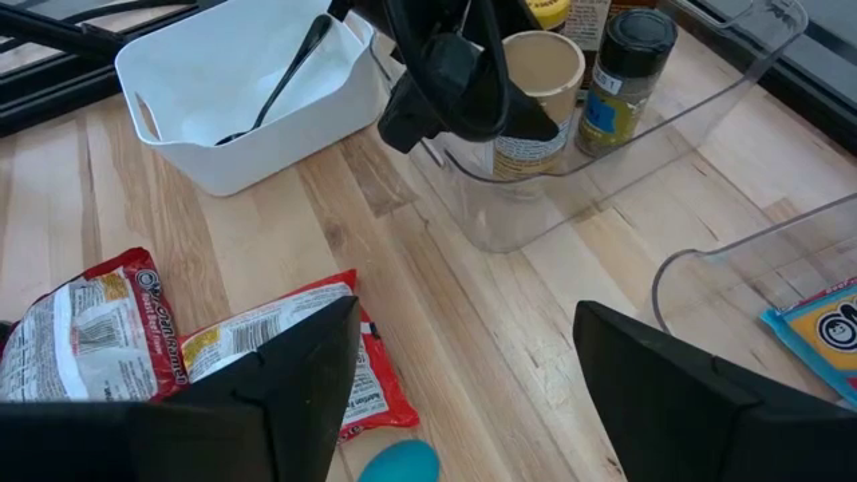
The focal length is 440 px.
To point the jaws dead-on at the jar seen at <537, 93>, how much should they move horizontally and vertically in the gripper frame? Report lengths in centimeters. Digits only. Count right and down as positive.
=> (5.3, -4.9)
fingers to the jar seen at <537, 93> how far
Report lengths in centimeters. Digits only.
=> 18.6
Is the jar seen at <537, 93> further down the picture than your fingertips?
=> no
